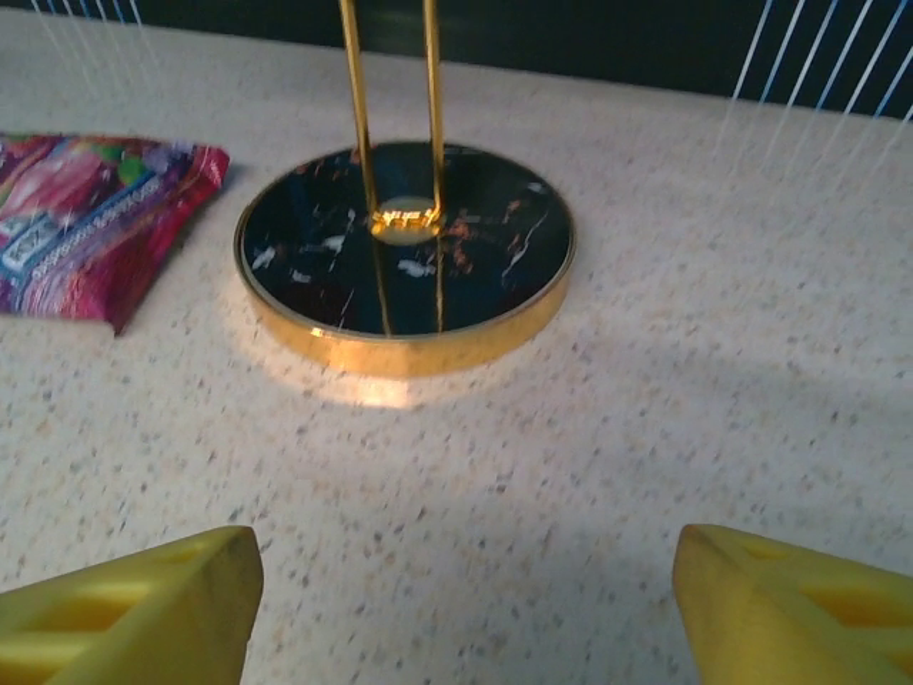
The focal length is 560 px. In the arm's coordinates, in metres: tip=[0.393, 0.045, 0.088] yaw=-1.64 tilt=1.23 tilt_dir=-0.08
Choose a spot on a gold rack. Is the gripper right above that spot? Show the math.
Gold rack: at (403, 257)
Going straight down, the gripper lands at: (458, 679)
Offset right in the picture ≈ -0.025 m
Offset up in the picture ≈ 0.154 m
Picture right, in the arm's axes = (cos(yaw), sin(yaw)) = (cos(-1.64), sin(-1.64)) = (-0.069, -0.998)
Picture up, in the arm's axes = (-sin(yaw), cos(yaw)) = (0.998, -0.069)
Move = offset right · picture right + offset up · picture up = -0.025 · (-0.069, -0.998) + 0.154 · (0.998, -0.069) = (0.155, 0.014) m
New position = tip + move = (0.393, 0.045) + (0.155, 0.014) = (0.548, 0.059) m
Distance to move = √(0.155² + 0.014²) = 0.156 m
Lined up (within 0.02 m)? 0.156 ≥ 0.02, so no
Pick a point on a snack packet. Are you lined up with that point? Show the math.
Snack packet: at (86, 214)
Going straight down, the gripper lands at: (458, 679)
Offset right in the picture ≈ -0.163 m
Offset up in the picture ≈ 0.169 m
Picture right, in the arm's axes = (cos(yaw), sin(yaw)) = (cos(-1.64), sin(-1.64)) = (-0.069, -0.998)
Picture up, in the arm's axes = (-sin(yaw), cos(yaw)) = (0.998, -0.069)
Move = offset right · picture right + offset up · picture up = -0.163 · (-0.069, -0.998) + 0.169 · (0.998, -0.069) = (0.180, 0.151) m
New position = tip + move = (0.393, 0.045) + (0.180, 0.151) = (0.573, 0.196) m
Distance to move = √(0.180² + 0.151²) = 0.235 m
Lined up (within 0.02 m)? 0.235 ≥ 0.02, so no
